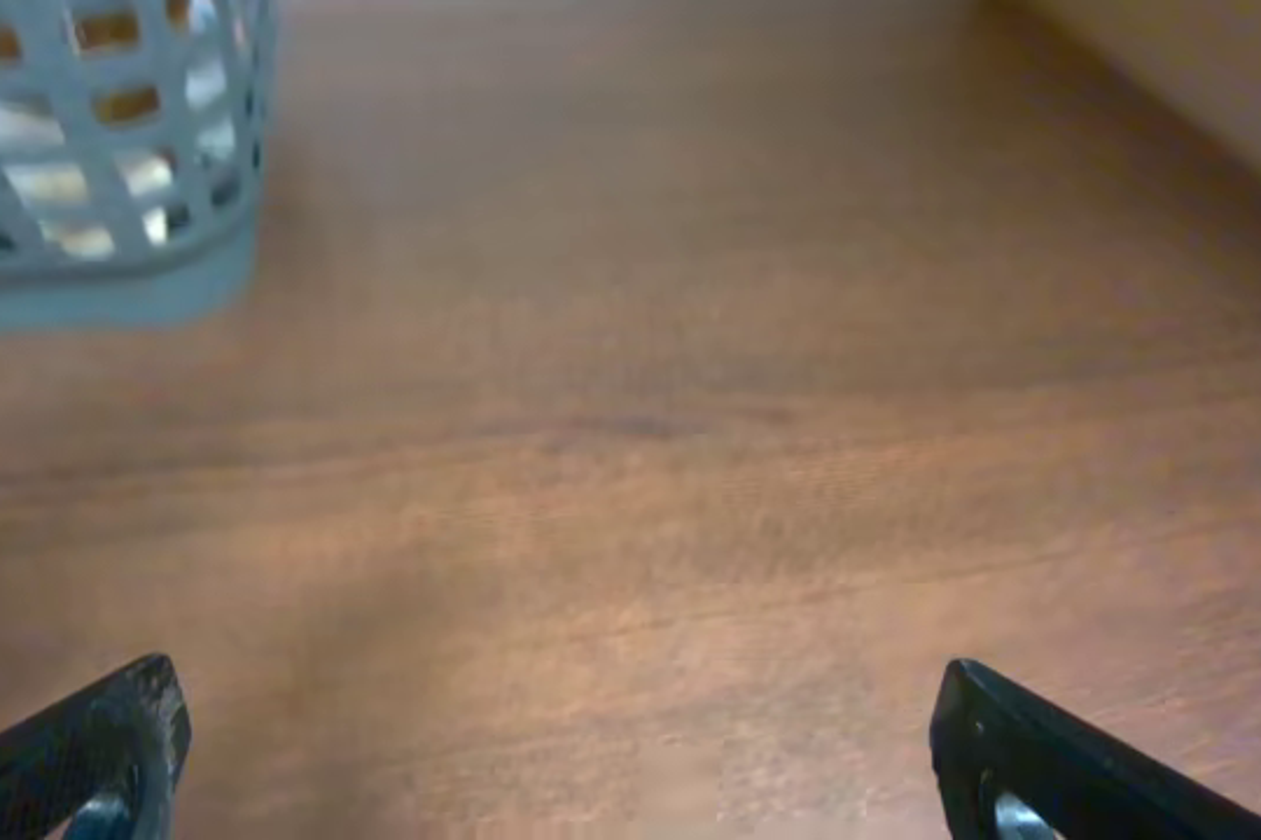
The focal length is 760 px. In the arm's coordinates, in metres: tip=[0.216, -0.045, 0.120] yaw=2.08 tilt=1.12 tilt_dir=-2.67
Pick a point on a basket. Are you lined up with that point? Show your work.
Basket: at (45, 257)
Where the gripper would land if lowered vertically: below the picture
Offset right in the picture ≈ -0.177 m
Offset up in the picture ≈ 0.177 m
Picture right, in the arm's axes = (cos(yaw), sin(yaw)) = (cos(2.08), sin(2.08)) = (-0.487, 0.873)
Picture up, in the arm's axes = (-sin(yaw), cos(yaw)) = (-0.873, -0.487)
Move = offset right * picture right + offset up * picture up = -0.177 * (-0.487, 0.873) + 0.177 * (-0.873, -0.487) = (-0.068, -0.241) m
New position = tip + move = (0.216, -0.045) + (-0.068, -0.241) = (0.148, -0.286) m
Length of the move = sqrt((-0.068)^2 + (-0.241)^2) = 0.250 m
Lined up (within 0.02 m)? 0.250 >= 0.02, so no
